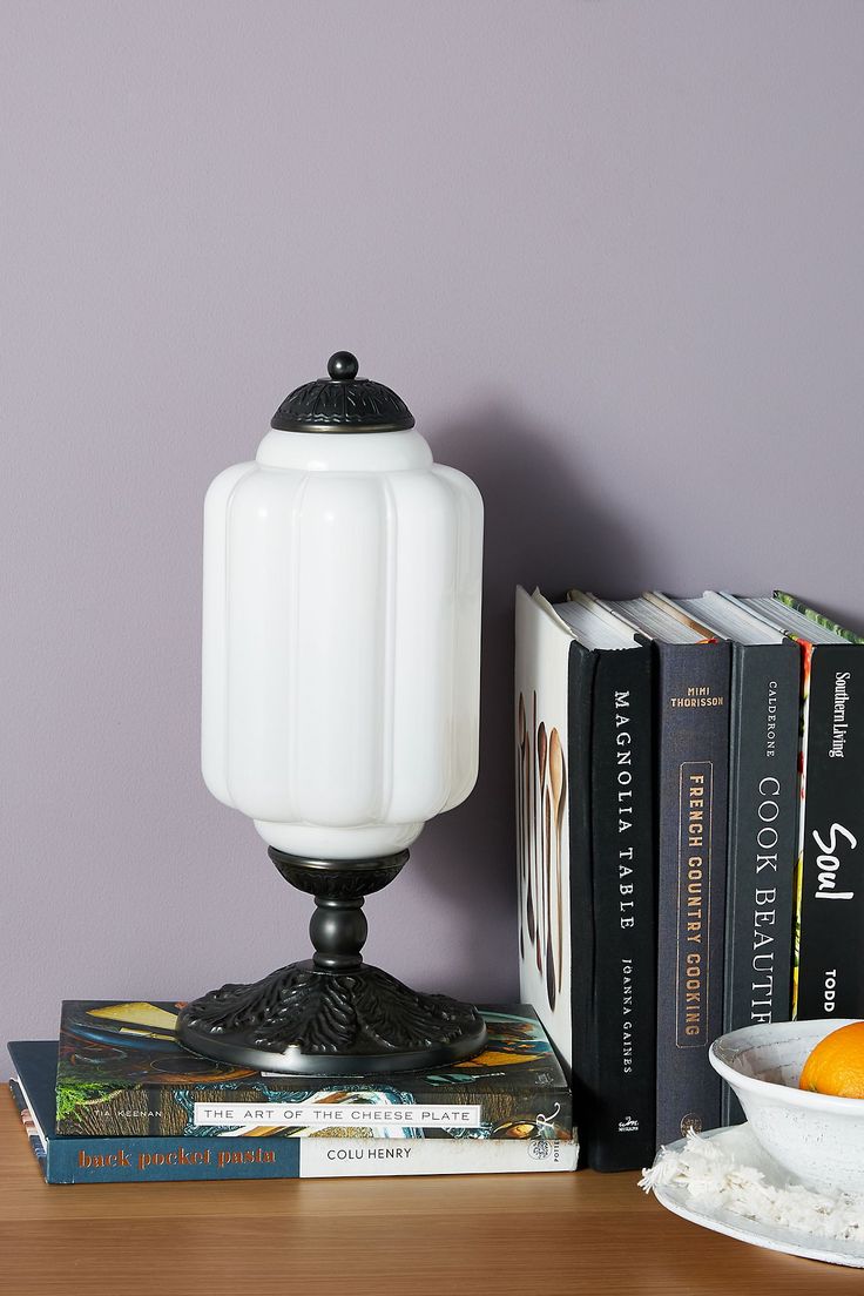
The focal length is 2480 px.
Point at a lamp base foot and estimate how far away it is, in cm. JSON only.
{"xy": [330, 1023], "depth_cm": 119.7}
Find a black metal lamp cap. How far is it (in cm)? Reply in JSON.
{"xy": [342, 403], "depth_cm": 117.1}
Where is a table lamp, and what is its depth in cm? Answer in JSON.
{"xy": [339, 709], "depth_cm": 115.5}
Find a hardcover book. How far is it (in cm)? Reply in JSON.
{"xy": [589, 864], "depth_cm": 118.4}
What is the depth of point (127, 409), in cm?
128.1
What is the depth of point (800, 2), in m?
1.307
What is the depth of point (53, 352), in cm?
127.3
